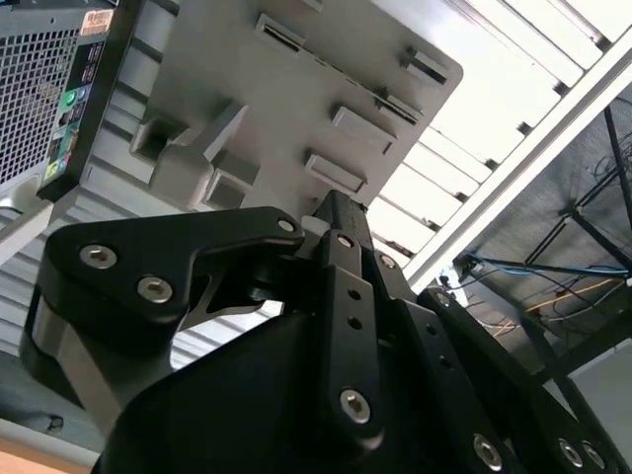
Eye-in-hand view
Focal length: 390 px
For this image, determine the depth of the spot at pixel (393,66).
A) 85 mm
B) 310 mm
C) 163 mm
B)
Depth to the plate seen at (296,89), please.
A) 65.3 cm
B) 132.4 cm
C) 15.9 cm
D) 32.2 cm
D)
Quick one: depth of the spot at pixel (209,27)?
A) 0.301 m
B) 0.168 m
A)
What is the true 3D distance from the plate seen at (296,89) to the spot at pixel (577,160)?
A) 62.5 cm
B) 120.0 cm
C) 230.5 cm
B)
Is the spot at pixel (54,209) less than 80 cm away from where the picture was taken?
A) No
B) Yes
B)
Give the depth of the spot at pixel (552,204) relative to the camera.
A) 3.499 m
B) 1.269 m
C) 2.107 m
B)
